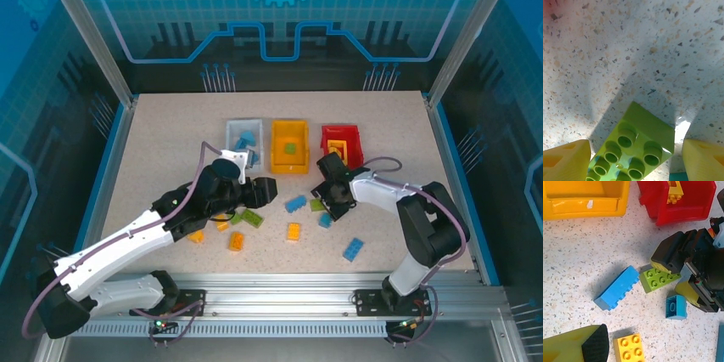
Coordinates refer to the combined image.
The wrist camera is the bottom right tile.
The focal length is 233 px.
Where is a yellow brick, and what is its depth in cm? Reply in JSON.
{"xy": [630, 354], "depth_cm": 29.2}
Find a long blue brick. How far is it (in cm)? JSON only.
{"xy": [616, 287], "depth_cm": 30.6}
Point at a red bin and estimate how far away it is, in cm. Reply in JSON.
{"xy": [650, 181], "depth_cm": 38.8}
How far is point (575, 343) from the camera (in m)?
0.072
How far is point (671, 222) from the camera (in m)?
0.400
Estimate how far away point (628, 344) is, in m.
0.295
